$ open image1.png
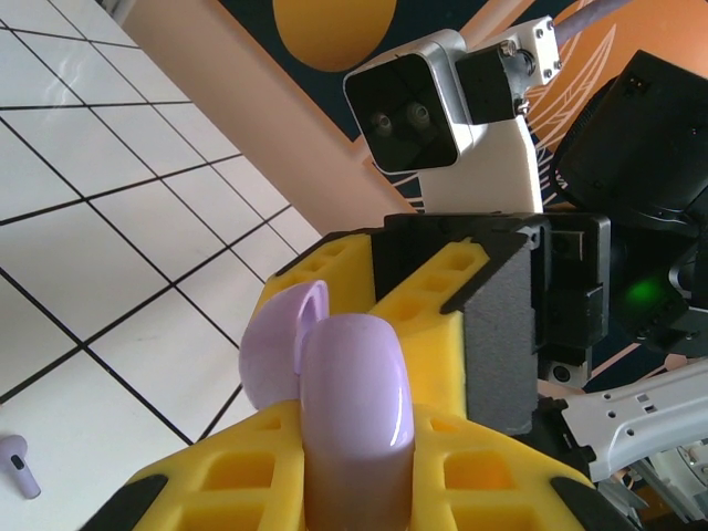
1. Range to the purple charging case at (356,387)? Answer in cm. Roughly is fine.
7 cm
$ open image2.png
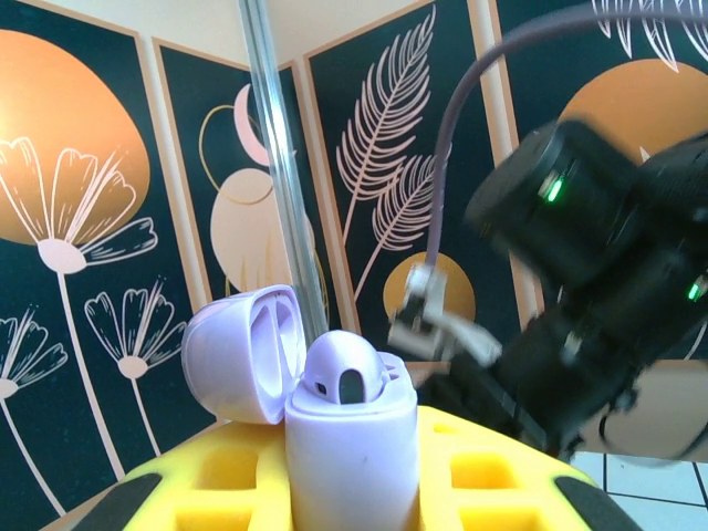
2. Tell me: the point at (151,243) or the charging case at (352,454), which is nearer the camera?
The charging case at (352,454)
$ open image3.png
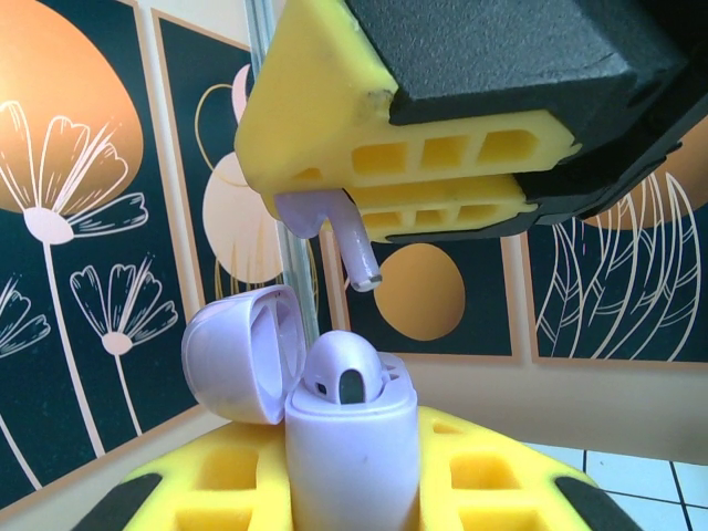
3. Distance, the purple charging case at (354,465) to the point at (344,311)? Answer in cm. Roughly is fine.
83 cm
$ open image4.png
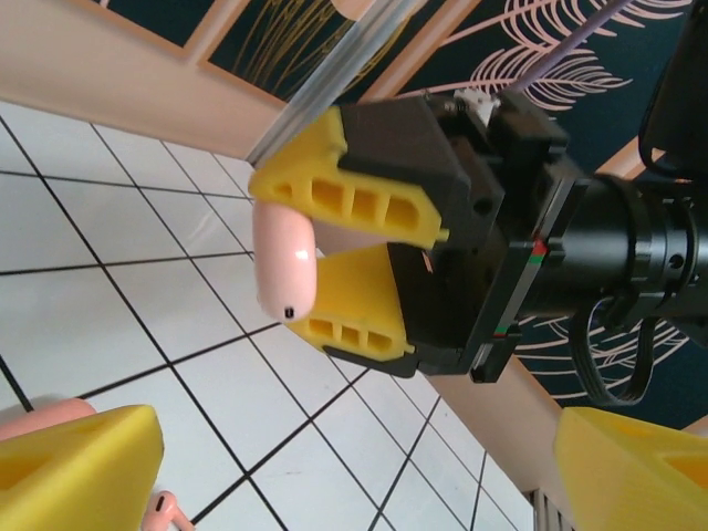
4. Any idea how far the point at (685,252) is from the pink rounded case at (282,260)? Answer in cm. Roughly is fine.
14 cm
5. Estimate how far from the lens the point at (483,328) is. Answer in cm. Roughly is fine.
16 cm
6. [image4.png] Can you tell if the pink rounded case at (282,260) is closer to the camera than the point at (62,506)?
No
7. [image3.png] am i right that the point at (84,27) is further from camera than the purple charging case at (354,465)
Yes
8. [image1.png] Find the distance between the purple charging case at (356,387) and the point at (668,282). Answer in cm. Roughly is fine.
21 cm
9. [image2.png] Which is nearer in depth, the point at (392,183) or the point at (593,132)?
The point at (593,132)
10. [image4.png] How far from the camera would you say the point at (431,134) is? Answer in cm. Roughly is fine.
13 cm
